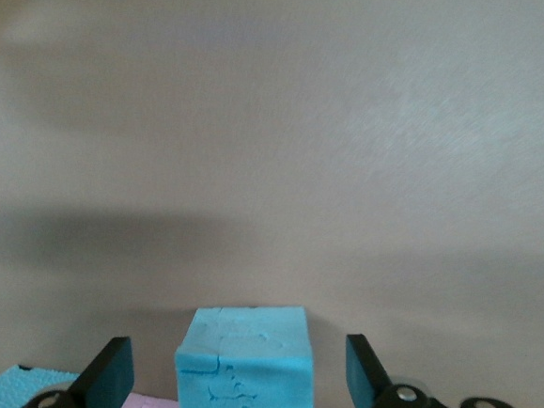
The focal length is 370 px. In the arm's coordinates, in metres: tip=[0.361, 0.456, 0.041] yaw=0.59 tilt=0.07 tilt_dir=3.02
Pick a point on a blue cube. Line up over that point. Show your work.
Blue cube: pixel (243, 371)
Where the gripper would land: (240, 339)
Error right in the picture ≈ 0.003 m
Error up in the picture ≈ -0.007 m
Picture right, in the arm's axes = (cos(yaw), sin(yaw)) = (cos(0.59), sin(0.59)) = (0.831, 0.556)
Picture up, in the arm's axes = (-sin(yaw), cos(yaw)) = (-0.556, 0.831)
Move = error right * picture right + error up * picture up = 0.003 * (0.831, 0.556) + (-0.007) * (-0.556, 0.831) = (0.006, -0.004) m
Target = tip + move = (0.361, 0.456) + (0.006, -0.004) = (0.367, 0.452) m
Length of the move = sqrt(0.006^2 + (-0.004)^2) = 0.007 m
Already lined up (within 0.02 m)? 0.007 < 0.02, so yes
